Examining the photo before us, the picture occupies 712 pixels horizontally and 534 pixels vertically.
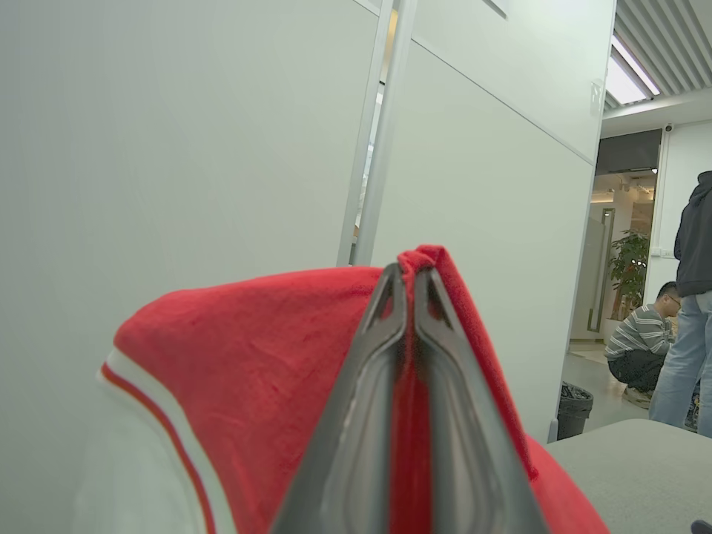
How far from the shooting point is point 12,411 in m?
0.523

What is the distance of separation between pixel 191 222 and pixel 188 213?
0.015m

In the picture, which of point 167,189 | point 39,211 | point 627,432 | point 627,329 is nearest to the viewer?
point 39,211

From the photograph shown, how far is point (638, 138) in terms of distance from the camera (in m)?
3.681

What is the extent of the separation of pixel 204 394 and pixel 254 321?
2.5 centimetres

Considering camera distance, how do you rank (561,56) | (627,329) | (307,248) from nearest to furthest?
(307,248), (561,56), (627,329)

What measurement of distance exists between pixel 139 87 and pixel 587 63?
143.7 cm

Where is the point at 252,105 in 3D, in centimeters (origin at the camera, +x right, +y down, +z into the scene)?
(-17.8, -28.2, 64.7)

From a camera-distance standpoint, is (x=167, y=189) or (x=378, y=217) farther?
(x=378, y=217)

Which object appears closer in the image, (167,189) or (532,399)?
(167,189)

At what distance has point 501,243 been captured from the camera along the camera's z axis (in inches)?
41.10

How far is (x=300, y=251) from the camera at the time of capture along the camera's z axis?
72.4 cm

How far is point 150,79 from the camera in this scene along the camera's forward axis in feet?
1.853

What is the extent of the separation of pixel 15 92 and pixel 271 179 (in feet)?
1.156

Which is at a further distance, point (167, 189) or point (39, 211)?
point (167, 189)

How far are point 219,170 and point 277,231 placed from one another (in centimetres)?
14.0

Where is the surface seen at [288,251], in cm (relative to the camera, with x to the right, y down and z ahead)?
(-12.4, -3.1, 71.2)

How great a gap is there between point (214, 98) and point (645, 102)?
167.21 inches

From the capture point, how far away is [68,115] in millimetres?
520

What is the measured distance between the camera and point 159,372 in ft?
0.386

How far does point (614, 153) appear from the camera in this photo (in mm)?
3896

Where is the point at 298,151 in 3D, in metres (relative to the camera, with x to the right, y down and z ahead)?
(-0.107, -0.219, 0.701)

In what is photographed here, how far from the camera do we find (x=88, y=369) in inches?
22.26
